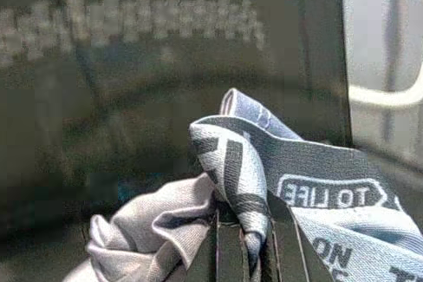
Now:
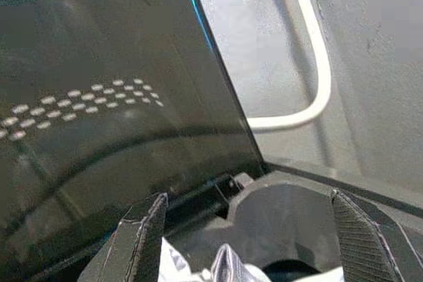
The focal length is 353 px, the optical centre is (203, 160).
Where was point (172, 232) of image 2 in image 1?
hidden
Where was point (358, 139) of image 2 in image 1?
out of view
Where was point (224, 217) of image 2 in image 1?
hidden
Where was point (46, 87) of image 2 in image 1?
out of view
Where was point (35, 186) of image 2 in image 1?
[88, 102]
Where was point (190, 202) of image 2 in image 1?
hidden
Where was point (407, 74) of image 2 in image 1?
out of view
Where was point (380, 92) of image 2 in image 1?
out of view
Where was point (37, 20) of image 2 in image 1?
out of view
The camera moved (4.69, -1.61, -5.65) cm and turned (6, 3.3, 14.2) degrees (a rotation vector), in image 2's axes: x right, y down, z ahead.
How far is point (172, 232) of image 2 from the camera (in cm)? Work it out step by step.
In image 1: hidden, so can't triangulate
Estimated depth: about 37.7 cm
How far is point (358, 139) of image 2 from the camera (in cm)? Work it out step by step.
In image 1: out of view, so can't triangulate
Estimated depth: about 77.5 cm
